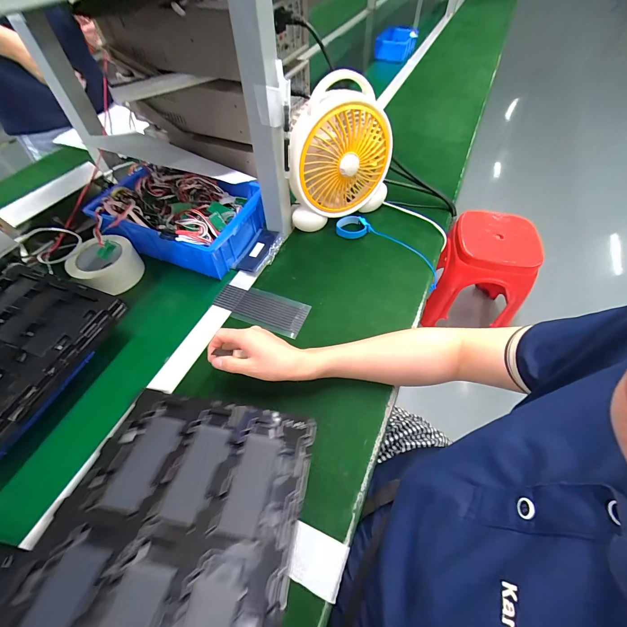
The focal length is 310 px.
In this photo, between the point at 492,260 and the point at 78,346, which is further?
the point at 492,260

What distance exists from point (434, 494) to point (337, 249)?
1.474 ft

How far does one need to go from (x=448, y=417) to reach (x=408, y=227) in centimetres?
42.2

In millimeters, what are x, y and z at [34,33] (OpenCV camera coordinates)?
(-457, -459, 499)

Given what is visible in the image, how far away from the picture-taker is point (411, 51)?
1271mm

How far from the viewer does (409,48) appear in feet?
4.138

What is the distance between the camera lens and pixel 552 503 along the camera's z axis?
174 mm

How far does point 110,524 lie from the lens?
0.273 m

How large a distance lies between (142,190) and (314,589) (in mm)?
686

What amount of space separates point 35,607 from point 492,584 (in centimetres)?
33.0

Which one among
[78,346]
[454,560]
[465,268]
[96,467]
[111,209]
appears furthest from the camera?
[465,268]

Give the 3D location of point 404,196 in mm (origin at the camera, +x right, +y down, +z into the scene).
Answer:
(207, -265, 693)

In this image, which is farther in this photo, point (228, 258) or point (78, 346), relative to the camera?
point (228, 258)

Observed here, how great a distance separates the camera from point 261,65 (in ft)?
1.289

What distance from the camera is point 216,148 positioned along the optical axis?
0.674 m

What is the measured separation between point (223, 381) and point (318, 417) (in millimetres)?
148

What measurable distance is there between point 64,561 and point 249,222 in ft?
1.727

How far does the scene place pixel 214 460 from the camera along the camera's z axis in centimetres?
32.4

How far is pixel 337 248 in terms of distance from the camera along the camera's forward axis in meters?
0.611

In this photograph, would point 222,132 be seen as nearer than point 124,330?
No

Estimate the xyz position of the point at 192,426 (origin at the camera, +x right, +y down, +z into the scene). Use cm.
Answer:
(-13.8, 12.9, 34.9)

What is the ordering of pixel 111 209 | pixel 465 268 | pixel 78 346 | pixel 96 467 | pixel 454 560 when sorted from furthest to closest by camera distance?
pixel 465 268
pixel 111 209
pixel 78 346
pixel 96 467
pixel 454 560

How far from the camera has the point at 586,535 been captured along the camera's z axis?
154 mm
